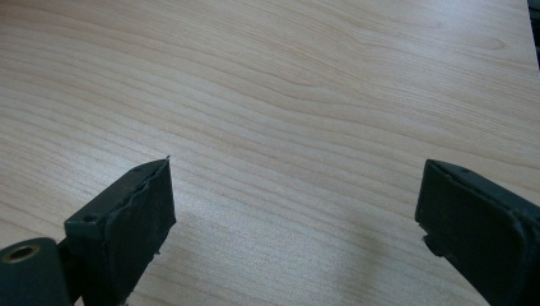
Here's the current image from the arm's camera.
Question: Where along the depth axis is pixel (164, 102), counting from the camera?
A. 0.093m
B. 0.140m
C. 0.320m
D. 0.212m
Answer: B

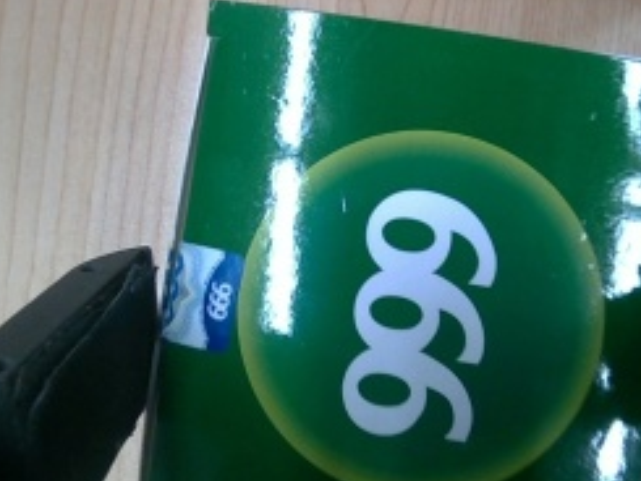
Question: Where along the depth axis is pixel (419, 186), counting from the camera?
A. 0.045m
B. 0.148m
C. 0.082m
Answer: C

